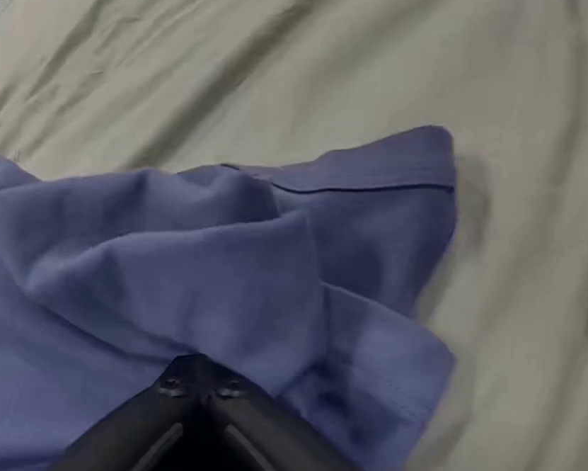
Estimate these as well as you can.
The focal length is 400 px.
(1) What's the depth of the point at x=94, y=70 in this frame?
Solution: About 25.2 centimeters.
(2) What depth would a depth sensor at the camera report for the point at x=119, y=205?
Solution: About 12.6 centimeters from the camera.
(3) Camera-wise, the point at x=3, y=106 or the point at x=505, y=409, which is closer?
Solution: Looks like the point at x=505, y=409.
